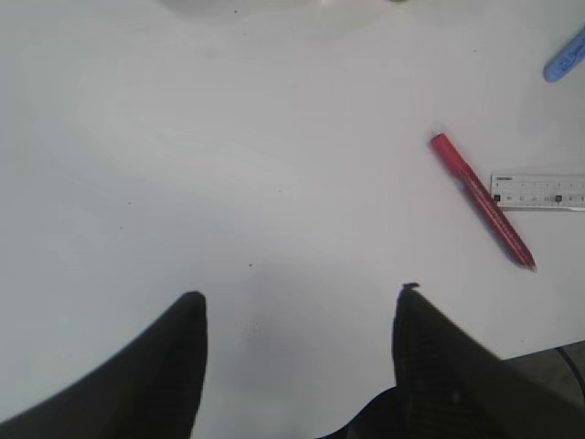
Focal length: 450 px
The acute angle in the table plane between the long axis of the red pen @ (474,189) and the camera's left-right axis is 51°.
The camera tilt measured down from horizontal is 79°.
